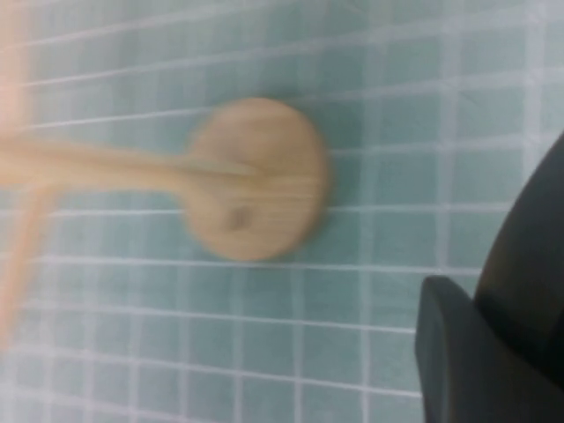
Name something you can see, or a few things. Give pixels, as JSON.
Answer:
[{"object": "dark headband", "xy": [530, 239]}]

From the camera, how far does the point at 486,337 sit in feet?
0.293

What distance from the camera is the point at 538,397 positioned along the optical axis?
74 mm

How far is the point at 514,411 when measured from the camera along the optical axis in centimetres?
7.0

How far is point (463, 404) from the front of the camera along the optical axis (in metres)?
0.072

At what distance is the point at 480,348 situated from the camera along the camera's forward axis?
86mm

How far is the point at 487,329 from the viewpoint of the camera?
92 millimetres
